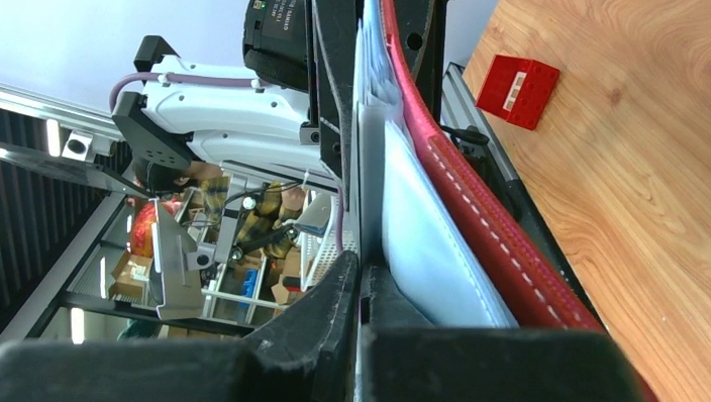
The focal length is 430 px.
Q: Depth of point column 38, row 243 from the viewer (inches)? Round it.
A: approx. 156 inches
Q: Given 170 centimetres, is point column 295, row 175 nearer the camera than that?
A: yep
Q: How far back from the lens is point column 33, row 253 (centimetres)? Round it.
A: approx. 393 centimetres
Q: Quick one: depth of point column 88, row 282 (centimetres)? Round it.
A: approx. 426 centimetres
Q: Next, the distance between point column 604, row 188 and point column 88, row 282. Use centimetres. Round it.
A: approx. 486 centimetres
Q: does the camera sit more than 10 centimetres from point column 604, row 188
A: yep
